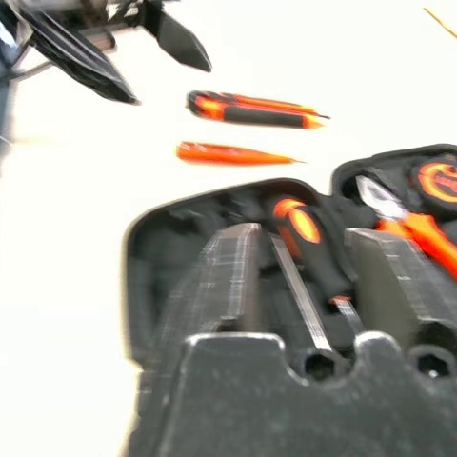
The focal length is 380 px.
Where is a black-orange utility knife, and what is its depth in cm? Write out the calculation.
Position in the image: (250, 108)
Opposite edges: (186, 103), (328, 118)
Size in pixels = √((328 − 186)² + (118 − 103)²) = 143 px
Actual size ≈ 14.4 cm
Distance = focal length × actual size ÷ size in pixels = 380 × 14.4 ÷ 143 = 38.3 cm
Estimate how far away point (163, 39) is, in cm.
28.5
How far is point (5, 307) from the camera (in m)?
0.231
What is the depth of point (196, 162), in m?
0.332
